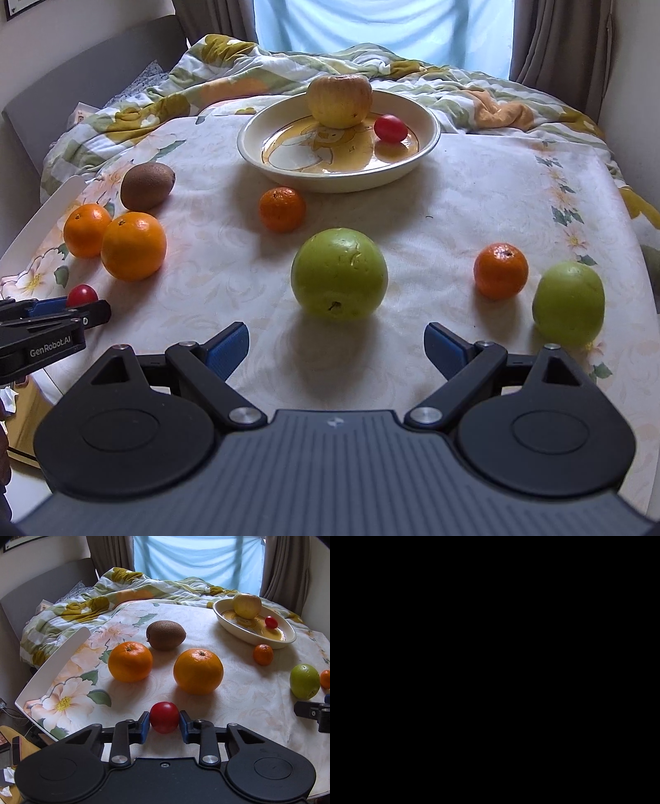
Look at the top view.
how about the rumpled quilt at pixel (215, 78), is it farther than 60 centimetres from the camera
Yes
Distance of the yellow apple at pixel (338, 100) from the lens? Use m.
0.283 metres
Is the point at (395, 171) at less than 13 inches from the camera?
Yes
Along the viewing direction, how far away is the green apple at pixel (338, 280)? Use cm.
15.4 centimetres
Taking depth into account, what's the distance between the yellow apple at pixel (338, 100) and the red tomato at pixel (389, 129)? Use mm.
59 millimetres
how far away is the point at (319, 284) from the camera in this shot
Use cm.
15.7 centimetres
